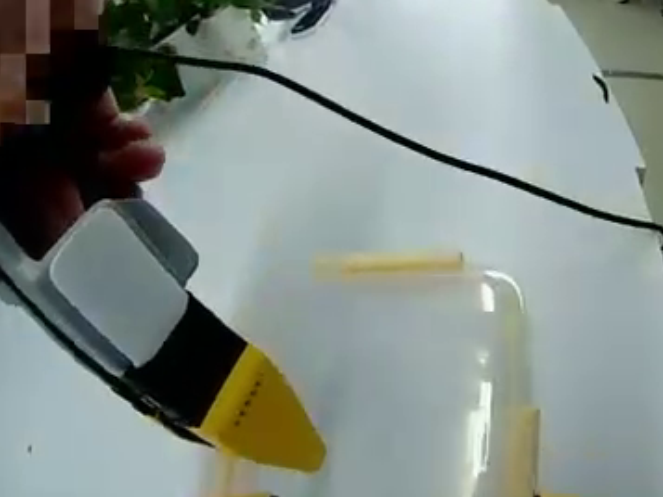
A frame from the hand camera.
Does the surface at [587, 408] lie farther from the camera than the surface at [218, 30]? Answer yes or no. No
Distance between the surface at [381, 214] and the surface at [218, 30] please Around 47.0 cm, point to point.
Estimate how far from the lens the surface at [491, 154] is. The surface at [491, 154] sits about 27.4 cm away.
Give me the direct distance from the surface at [491, 154] to the surface at [602, 56]. My estimate is 197.7 cm.
which one closer to camera, the surface at [602, 56] or the surface at [381, 214]? That's the surface at [381, 214].
Depth estimate for the surface at [253, 271], please. 29.9 cm.
Quick one: depth of the surface at [491, 138]? Close to 28.4 cm.
